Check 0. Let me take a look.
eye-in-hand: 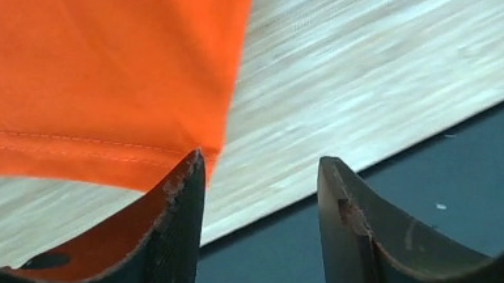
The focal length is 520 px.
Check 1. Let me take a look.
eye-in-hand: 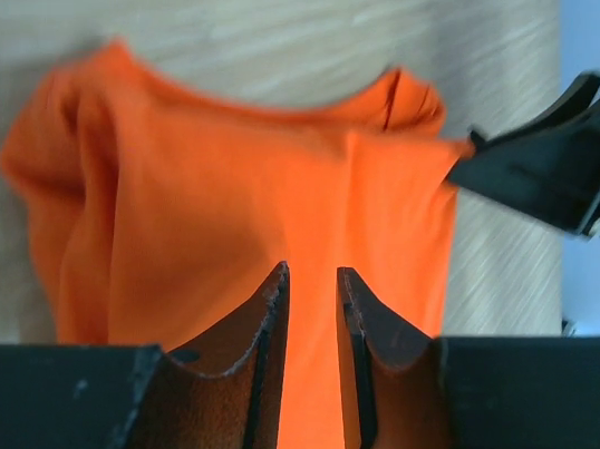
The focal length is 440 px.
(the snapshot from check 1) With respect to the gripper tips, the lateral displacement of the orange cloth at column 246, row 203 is 1.1 in left.
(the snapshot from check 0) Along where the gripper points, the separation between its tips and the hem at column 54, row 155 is 1.2 in.
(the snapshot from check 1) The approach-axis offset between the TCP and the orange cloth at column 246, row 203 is 1.3 in.
